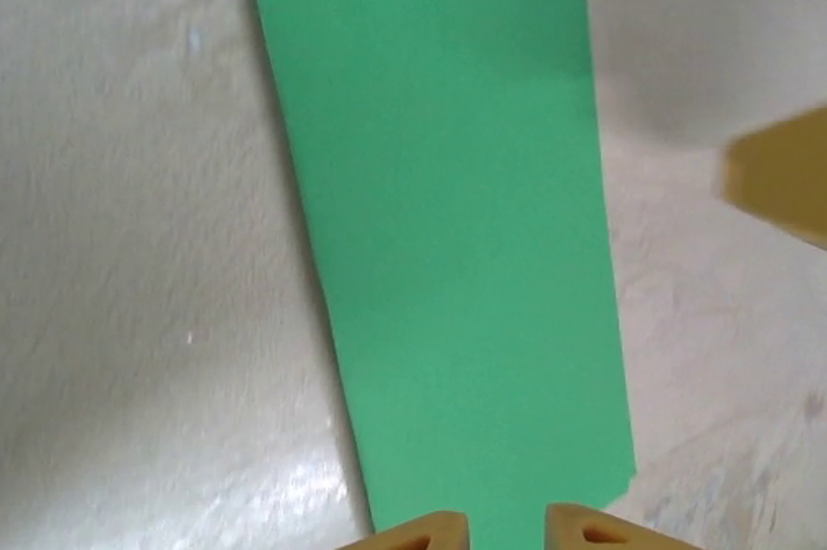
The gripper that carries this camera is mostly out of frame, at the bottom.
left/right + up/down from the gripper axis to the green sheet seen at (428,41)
1.7 cm to the left / 6.1 cm up
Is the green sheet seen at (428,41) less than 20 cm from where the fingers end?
Yes
